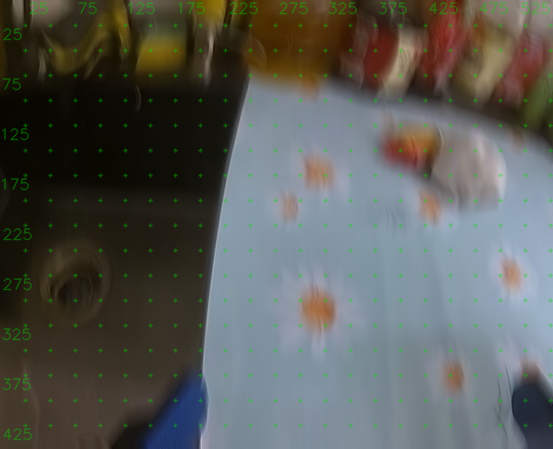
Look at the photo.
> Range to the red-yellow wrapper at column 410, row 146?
35.7cm
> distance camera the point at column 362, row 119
40.9cm
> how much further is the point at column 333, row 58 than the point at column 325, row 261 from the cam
16.9cm
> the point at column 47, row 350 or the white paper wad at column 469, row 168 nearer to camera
the white paper wad at column 469, row 168
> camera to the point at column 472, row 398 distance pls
21.2cm
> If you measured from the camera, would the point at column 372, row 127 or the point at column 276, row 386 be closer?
the point at column 276, row 386
